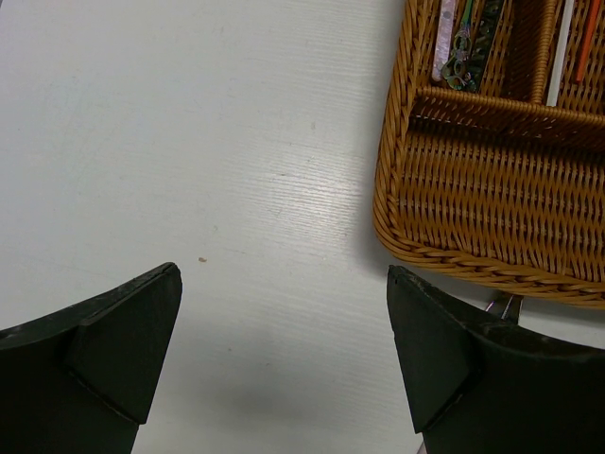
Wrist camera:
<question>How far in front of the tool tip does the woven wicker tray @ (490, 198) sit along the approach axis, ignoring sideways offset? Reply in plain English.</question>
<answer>The woven wicker tray is 5.3 inches ahead.</answer>
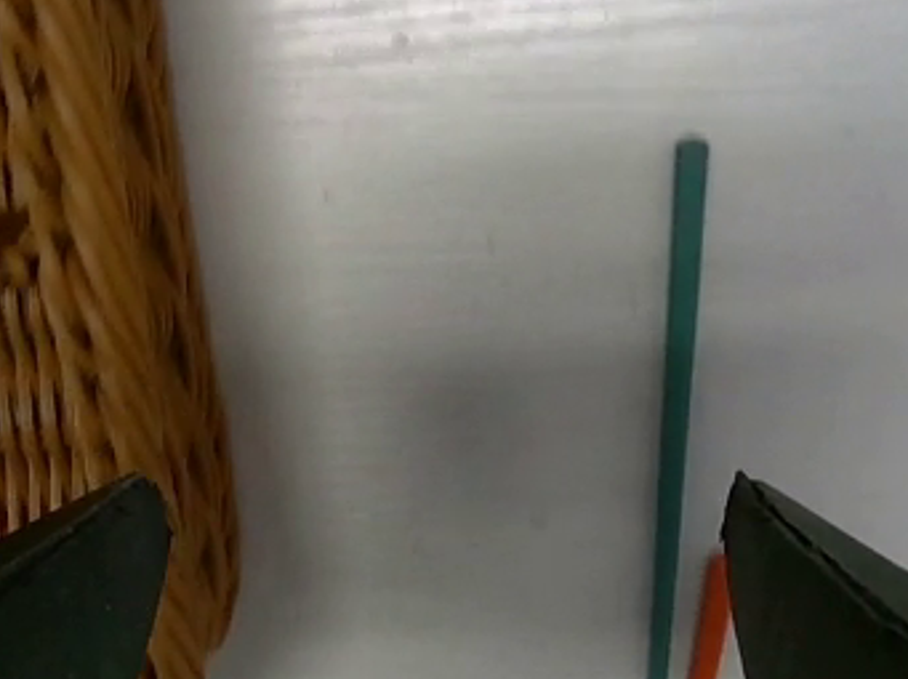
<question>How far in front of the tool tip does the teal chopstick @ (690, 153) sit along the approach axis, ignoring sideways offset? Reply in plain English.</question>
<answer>The teal chopstick @ (690, 153) is 4.0 inches ahead.</answer>
